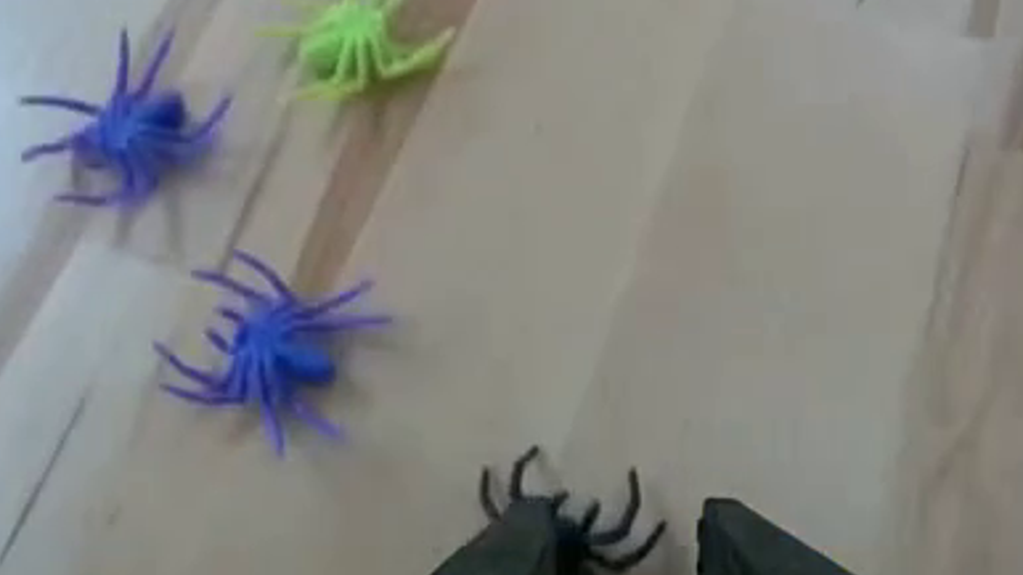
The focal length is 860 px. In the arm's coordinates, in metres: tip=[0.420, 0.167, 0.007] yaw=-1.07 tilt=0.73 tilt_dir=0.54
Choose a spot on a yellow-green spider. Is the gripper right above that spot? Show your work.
Yellow-green spider: pixel (356, 35)
Spot straight below the gripper: (631, 565)
Gap right in the image ~ -0.047 m
Gap up in the image ~ 0.093 m
Image right, in the arm's axes = (cos(yaw), sin(yaw)) = (cos(-1.07), sin(-1.07)) = (0.480, -0.877)
Image up, in the arm's axes = (-sin(yaw), cos(yaw)) = (0.877, 0.480)
Move = gap right * image right + gap up * image up = -0.047 * (0.480, -0.877) + 0.093 * (0.877, 0.480) = (0.059, 0.086) m
New position = tip + move = (0.420, 0.167) + (0.059, 0.086) = (0.479, 0.253) m
Distance to move = sqrt(0.059**2 + 0.086**2) = 0.104 m
Lined up (within 0.02 m)? 0.104 >= 0.02, so no
